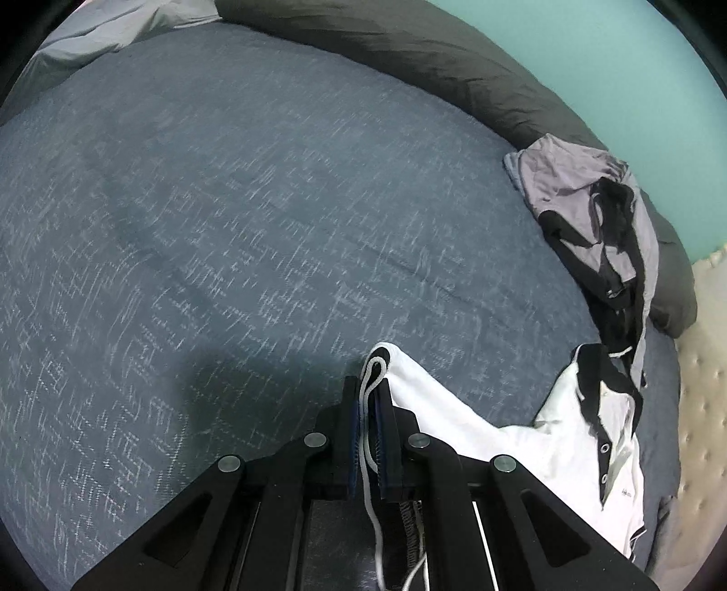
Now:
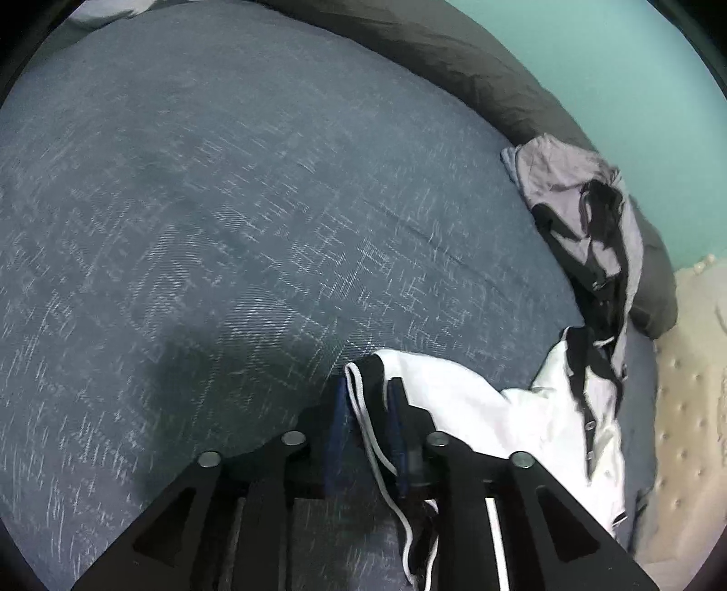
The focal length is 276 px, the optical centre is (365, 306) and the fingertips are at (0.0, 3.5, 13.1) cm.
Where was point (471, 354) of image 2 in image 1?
[463, 395]
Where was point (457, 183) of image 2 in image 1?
[451, 201]
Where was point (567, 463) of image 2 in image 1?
[575, 492]
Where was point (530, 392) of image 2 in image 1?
[532, 428]
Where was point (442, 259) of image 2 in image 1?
[430, 293]
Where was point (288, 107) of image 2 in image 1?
[265, 140]
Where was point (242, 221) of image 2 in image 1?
[209, 274]
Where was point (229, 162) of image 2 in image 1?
[198, 210]
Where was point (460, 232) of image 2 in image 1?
[452, 259]
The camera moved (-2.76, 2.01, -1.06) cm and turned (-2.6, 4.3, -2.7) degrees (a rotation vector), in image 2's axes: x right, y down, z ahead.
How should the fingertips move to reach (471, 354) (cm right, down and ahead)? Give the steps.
Match in image 1: (463, 395)
Lens distortion: small
Corrected for the turn = (463, 395) rotated by (2.6, -4.3, 2.7) degrees = (435, 383)
Disparity in x = 435 − 471 = -36 px
Pixels from centre = 435 − 365 = 70 px
Depth = (focal length × move right − pixels from centre × move ahead) / disparity = (276 × (-2.76) − 70 × (-1.06)) / (-36) = (-761.76 − (-74.2)) / (-36) = -687.56 / (-36) = 19.1 cm
Right of the camera ≈ 7.9 cm
Down from the camera ≈ 3.5 cm
Offset = (right, down, depth) − fingertips = (7.9, 3.5, 19.1) − (0.0, 3.5, 13.1) = (7.9, 0.0, 6.0) cm
Between the fingers? no
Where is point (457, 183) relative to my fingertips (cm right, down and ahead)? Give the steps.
Match in image 1: (451, 201)
Lens distortion: too large to triangulate
Estimated depth ≈ 27.4 cm
Right of the camera ≈ 10.3 cm
Down from the camera ≈ -13.7 cm
Offset = (right, down, depth) − fingertips = (10.3, -13.7, 27.4) − (0.0, 3.5, 13.1) = (10.3, -17.2, 14.3) cm
Between the fingers? no
